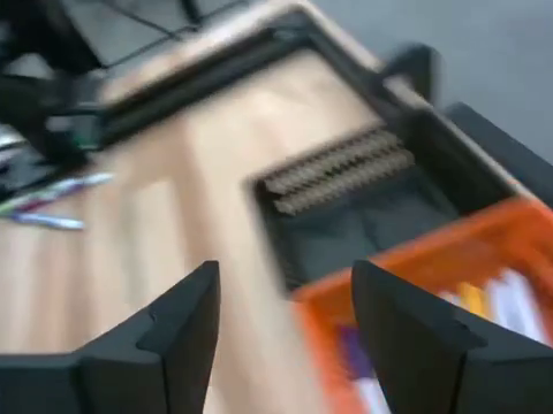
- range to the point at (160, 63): 57.5 centimeters
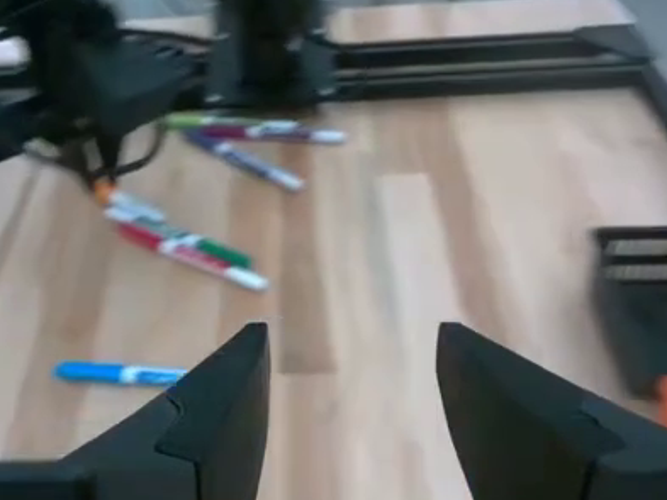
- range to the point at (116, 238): 44.1 centimeters
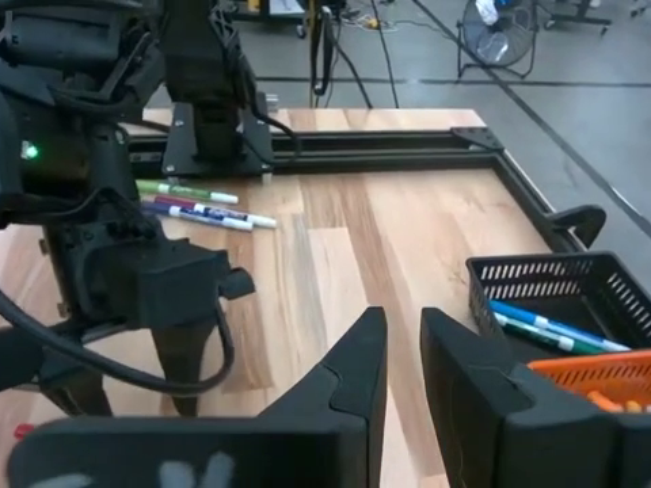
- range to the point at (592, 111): 268.0 centimeters
